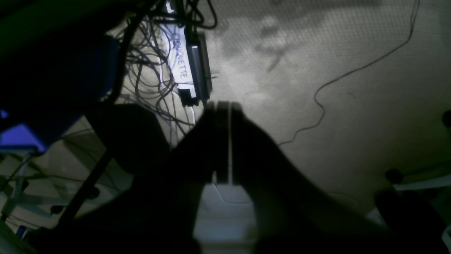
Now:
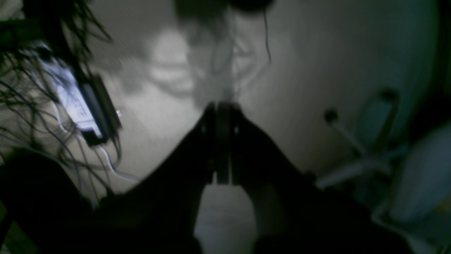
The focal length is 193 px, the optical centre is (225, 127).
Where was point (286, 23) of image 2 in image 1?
out of view
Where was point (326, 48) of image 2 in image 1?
out of view
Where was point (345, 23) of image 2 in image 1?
out of view
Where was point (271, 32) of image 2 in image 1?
out of view
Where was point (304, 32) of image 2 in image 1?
out of view
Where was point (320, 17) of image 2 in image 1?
out of view
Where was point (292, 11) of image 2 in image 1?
out of view
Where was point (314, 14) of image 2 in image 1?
out of view
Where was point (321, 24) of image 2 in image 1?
out of view
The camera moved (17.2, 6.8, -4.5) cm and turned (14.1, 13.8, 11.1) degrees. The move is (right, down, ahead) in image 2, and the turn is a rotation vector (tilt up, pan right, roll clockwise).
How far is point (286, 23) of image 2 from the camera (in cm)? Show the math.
Same point in image 1: out of view, so can't triangulate
Depth ≈ 18.5 cm
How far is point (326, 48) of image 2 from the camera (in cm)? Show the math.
Same point in image 1: out of view, so can't triangulate
Depth ≈ 19.6 cm
